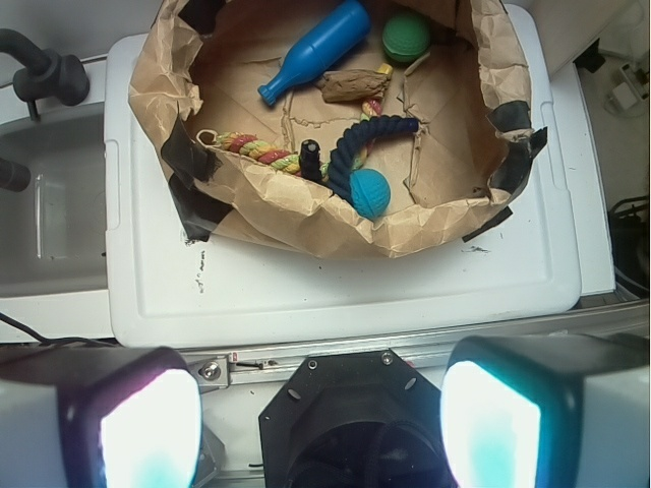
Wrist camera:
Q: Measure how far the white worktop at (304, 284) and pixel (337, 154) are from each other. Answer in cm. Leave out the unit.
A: 11
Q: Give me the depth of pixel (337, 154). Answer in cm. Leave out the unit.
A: 26
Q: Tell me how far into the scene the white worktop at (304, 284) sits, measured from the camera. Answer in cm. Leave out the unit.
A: 29
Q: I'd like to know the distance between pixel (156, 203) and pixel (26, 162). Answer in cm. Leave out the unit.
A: 16
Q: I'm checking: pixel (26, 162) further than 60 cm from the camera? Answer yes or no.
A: No.
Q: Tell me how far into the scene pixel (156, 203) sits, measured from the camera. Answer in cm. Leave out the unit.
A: 29
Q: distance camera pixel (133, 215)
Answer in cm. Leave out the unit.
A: 29
